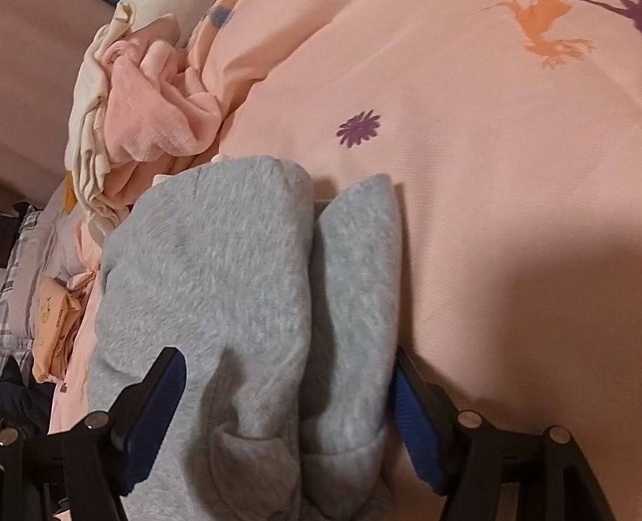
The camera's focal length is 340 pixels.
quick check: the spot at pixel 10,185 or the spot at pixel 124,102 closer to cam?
The spot at pixel 124,102
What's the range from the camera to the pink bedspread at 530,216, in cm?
9.2 centimeters
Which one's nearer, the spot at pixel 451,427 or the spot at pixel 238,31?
The spot at pixel 451,427
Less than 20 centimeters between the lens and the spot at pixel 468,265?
Yep
